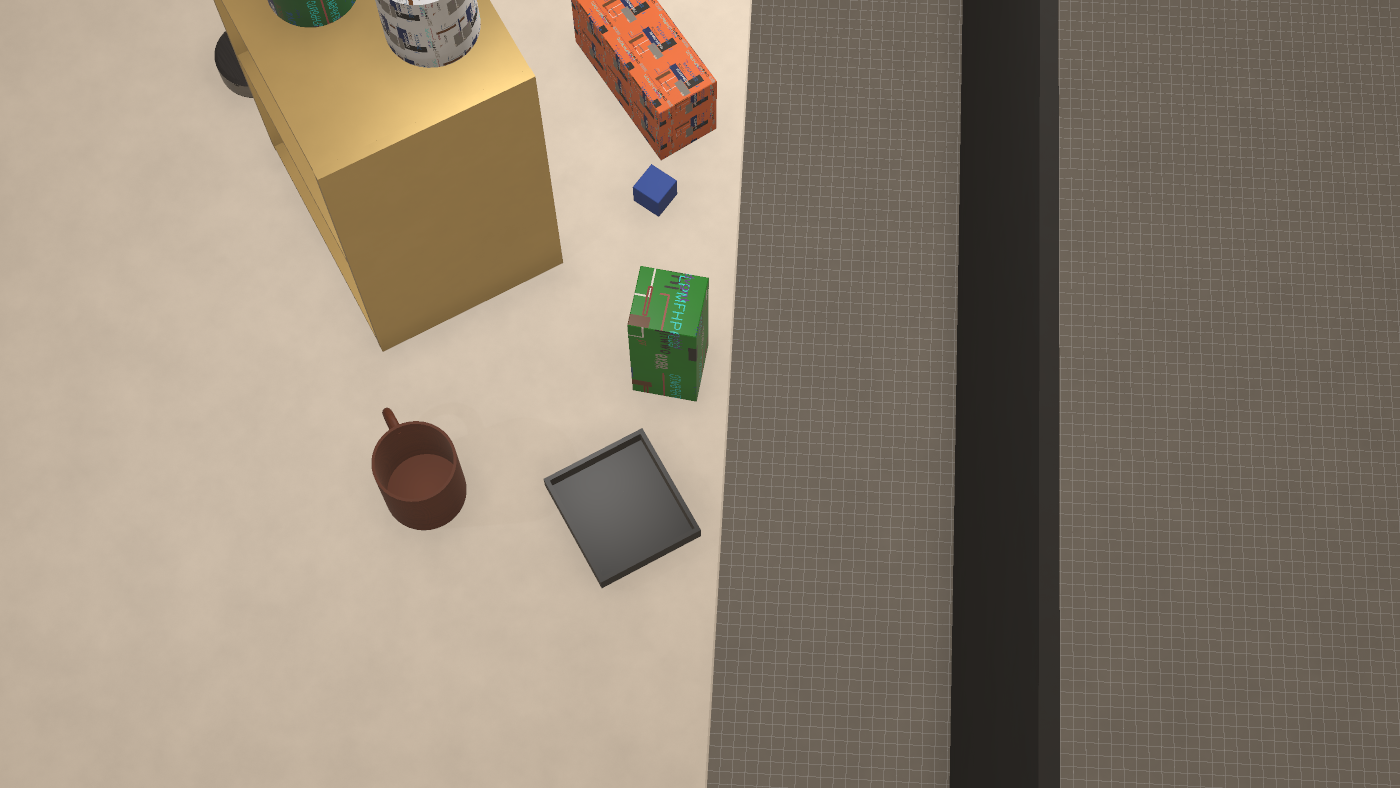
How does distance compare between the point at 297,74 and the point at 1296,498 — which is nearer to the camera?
the point at 297,74

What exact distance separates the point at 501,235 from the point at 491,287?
0.110 meters

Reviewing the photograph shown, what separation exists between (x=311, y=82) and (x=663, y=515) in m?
0.584

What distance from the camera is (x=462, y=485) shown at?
2167mm

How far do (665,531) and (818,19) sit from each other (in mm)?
1219

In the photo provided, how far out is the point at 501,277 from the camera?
2.247 metres

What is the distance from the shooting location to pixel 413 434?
2.154 metres

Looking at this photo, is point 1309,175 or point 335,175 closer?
point 335,175

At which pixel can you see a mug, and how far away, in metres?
(418, 473), 2.205 metres

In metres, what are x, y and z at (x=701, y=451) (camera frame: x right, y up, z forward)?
(0.002, -0.060, 2.217)

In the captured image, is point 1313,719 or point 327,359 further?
point 1313,719

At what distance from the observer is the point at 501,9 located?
240.7cm

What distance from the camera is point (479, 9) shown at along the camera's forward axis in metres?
1.938

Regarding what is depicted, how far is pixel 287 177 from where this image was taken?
7.649 feet

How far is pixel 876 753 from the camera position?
276.6 cm

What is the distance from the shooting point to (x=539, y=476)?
86.92 inches

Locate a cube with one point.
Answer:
[655, 190]

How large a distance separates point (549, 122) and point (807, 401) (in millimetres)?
736

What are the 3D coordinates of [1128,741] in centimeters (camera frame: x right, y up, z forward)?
(56.2, -45.5, 277.1)
